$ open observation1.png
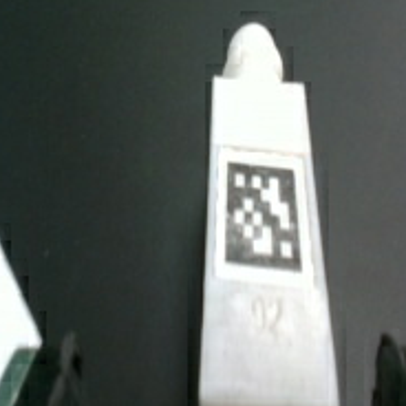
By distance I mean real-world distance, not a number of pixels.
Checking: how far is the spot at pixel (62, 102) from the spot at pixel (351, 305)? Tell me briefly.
Around 126 millimetres.
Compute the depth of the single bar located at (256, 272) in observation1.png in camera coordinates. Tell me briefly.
It's roughly 89 millimetres from the lens.
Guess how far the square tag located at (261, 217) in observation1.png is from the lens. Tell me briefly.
Roughly 95 millimetres from the viewpoint.
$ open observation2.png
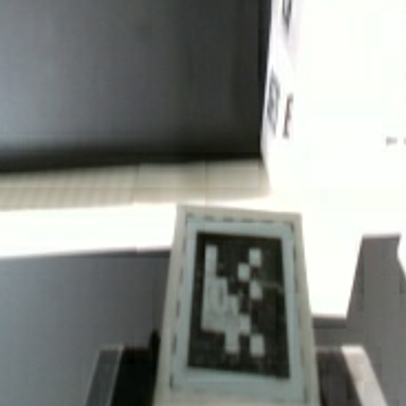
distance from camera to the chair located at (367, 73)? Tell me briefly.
About 142 millimetres from the camera.
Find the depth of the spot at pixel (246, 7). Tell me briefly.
The depth is 229 millimetres.
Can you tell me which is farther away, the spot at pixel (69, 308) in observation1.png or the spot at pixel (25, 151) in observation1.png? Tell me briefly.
Probably the spot at pixel (25, 151) in observation1.png.
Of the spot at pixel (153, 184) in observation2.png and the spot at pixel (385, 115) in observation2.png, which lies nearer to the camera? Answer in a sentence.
The spot at pixel (385, 115) in observation2.png is closer to the camera.
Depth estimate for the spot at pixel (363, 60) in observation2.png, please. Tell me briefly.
Estimated at 140 millimetres.
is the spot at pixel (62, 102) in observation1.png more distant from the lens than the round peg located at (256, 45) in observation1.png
Yes
